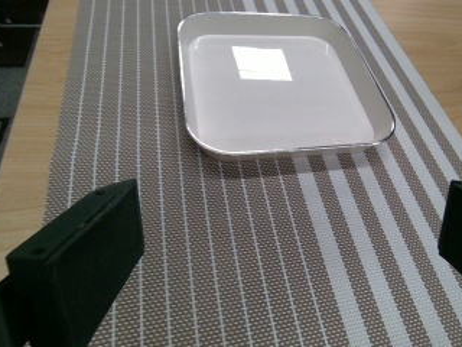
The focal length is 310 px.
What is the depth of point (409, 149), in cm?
24.1
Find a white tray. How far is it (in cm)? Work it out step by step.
Location: (286, 80)
Edge pixels: (183, 89), (370, 75)
Apparent size = √((370 − 183)² + (89 − 75)²) = 188 px
Physical size ≈ 15.1 cm
Depth = focal length × physical size ÷ apparent size = 310 × 15.1 ÷ 188 = 24.9 cm
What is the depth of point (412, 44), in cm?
32.2
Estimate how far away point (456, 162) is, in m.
0.241
